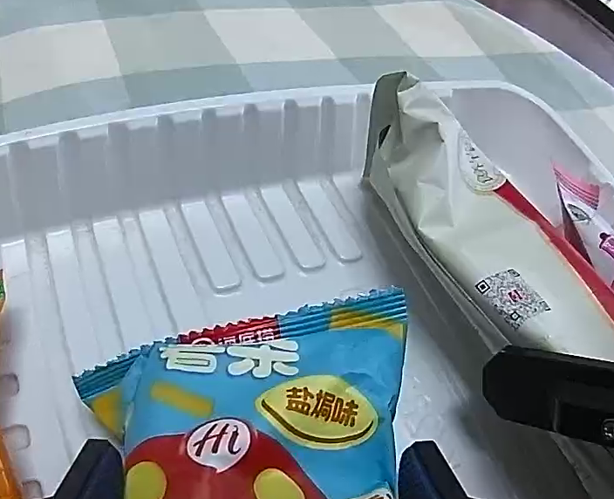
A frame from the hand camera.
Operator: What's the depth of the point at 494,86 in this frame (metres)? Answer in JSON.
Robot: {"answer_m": 0.222}
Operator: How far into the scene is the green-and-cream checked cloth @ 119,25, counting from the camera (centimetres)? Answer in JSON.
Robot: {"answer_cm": 24.8}
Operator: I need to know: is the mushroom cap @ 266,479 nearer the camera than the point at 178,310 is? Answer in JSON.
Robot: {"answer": true}
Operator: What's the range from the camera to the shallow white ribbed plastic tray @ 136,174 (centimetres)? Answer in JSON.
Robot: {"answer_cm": 16.7}
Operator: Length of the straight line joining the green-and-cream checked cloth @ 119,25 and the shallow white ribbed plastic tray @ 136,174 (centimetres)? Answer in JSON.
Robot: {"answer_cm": 12.8}
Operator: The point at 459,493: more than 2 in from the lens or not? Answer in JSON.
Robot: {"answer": true}
